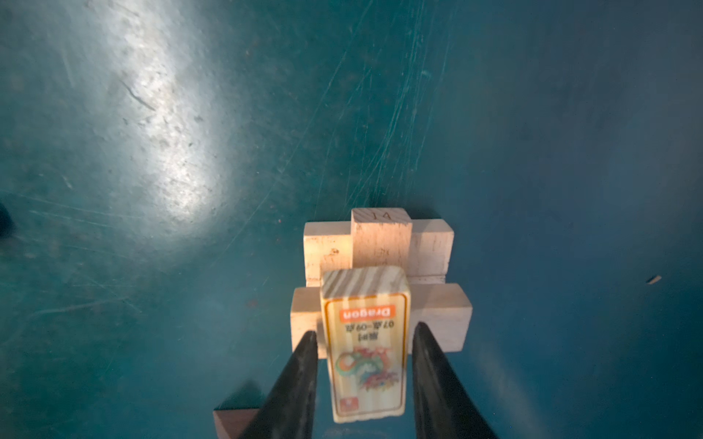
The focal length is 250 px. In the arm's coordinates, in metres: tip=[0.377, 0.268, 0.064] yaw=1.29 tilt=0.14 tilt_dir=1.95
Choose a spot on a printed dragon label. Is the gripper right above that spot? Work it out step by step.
Printed dragon label: at (365, 342)
Going straight down, the gripper lands at: (350, 342)
Gap right in the image ≈ 0.004 m
Gap up in the image ≈ 0.008 m
Image right, in the arm's axes = (cos(yaw), sin(yaw)) = (cos(1.29), sin(1.29)) = (0.277, 0.961)
Image up, in the arm's axes = (-sin(yaw), cos(yaw)) = (-0.961, 0.277)
Move = gap right × image right + gap up × image up = 0.004 × (0.277, 0.961) + 0.008 × (-0.961, 0.277) = (-0.007, 0.006) m
Goal = tip + move = (0.377, 0.268) + (-0.007, 0.006) = (0.370, 0.274) m
Length of the move = √((-0.007)² + 0.006²) = 0.009 m
Lined up (within 0.02 m)? 0.009 < 0.02, so yes
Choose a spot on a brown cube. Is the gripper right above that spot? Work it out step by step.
Brown cube: at (228, 421)
Going straight down, the gripper lands at: (350, 342)
Gap right in the image ≈ -0.081 m
Gap up in the image ≈ -0.114 m
Image right, in the arm's axes = (cos(yaw), sin(yaw)) = (cos(1.29), sin(1.29)) = (0.277, 0.961)
Image up, in the arm's axes = (-sin(yaw), cos(yaw)) = (-0.961, 0.277)
Move = gap right × image right + gap up × image up = -0.081 × (0.277, 0.961) + (-0.114) × (-0.961, 0.277) = (0.087, -0.109) m
Goal = tip + move = (0.377, 0.268) + (0.087, -0.109) = (0.464, 0.159) m
Length of the move = √(0.087² + (-0.109)²) = 0.139 m
Lined up (within 0.02 m)? 0.139 ≥ 0.02, so no
